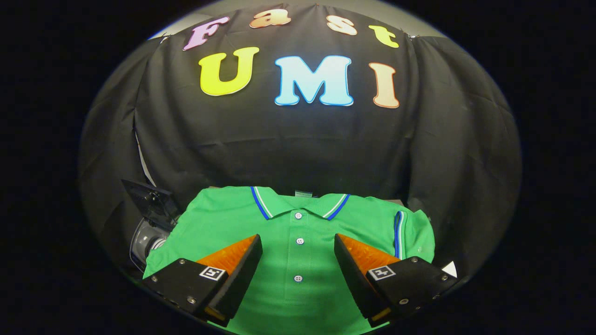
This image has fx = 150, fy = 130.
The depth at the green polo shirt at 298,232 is 0.184 m.
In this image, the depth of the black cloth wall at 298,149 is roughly 0.720 m.
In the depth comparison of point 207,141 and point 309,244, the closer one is point 309,244.
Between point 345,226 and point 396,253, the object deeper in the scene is point 345,226.
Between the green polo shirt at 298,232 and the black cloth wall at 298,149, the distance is 0.581 m.
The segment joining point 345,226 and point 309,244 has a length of 0.057 m.
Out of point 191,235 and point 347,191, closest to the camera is point 191,235.
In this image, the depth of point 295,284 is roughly 0.122 m.
